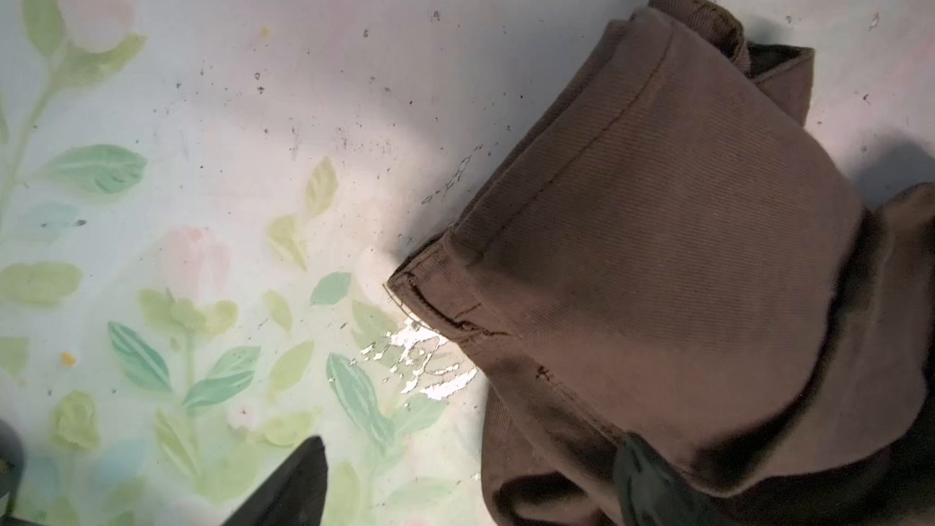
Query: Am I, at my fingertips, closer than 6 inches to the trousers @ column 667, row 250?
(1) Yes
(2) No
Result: (1) Yes
